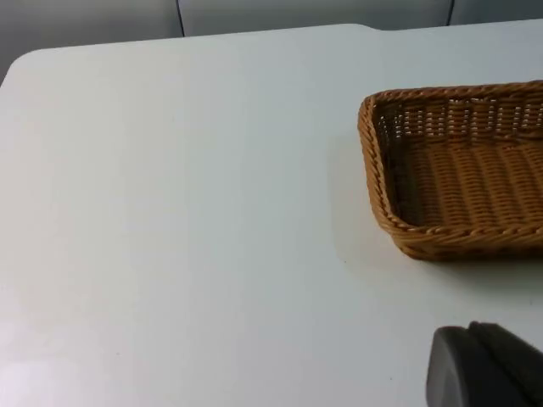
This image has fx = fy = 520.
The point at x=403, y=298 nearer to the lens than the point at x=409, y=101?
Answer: Yes.
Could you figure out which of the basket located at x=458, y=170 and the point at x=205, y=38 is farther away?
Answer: The point at x=205, y=38 is further away.
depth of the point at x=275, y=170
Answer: About 0.570 m from the camera.
